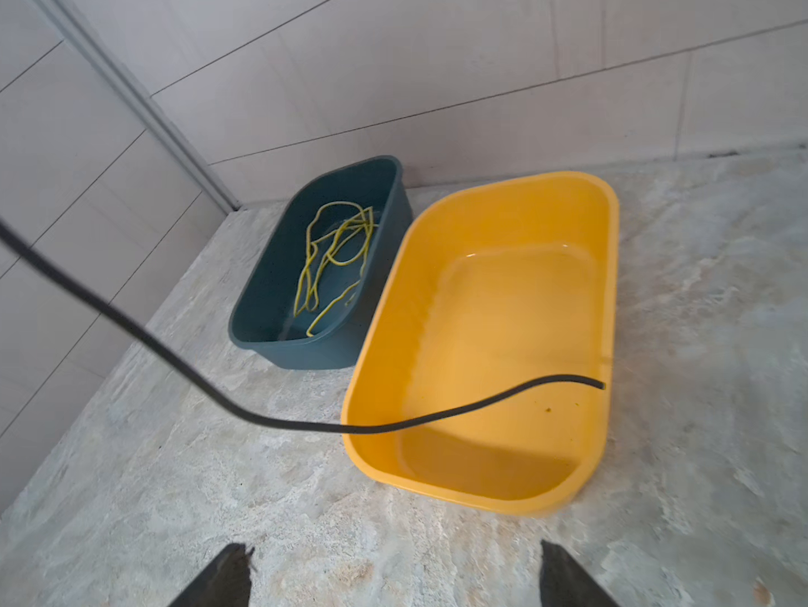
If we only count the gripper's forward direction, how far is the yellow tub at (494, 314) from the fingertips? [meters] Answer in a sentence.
The remaining forward travel before the fingers are even with the yellow tub at (494, 314) is 0.243 meters.
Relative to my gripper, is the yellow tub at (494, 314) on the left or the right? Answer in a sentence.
For alignment with the yellow tub at (494, 314), the direction of travel is right.
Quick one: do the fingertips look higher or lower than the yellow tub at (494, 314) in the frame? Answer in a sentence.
In the frame, the fingertips appear lower than the yellow tub at (494, 314).
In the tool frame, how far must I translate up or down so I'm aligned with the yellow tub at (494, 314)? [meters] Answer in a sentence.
The gripper's vertical error to the yellow tub at (494, 314), expressed in its own frame, is 0.033 meters down.
